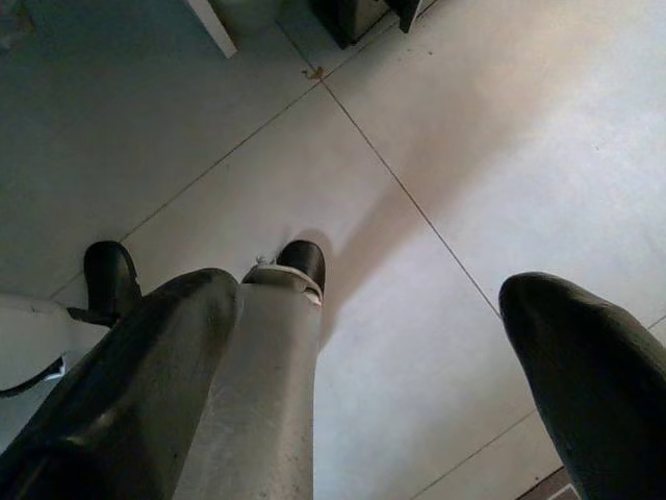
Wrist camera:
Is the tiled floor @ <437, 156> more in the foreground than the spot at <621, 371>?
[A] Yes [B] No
[B]
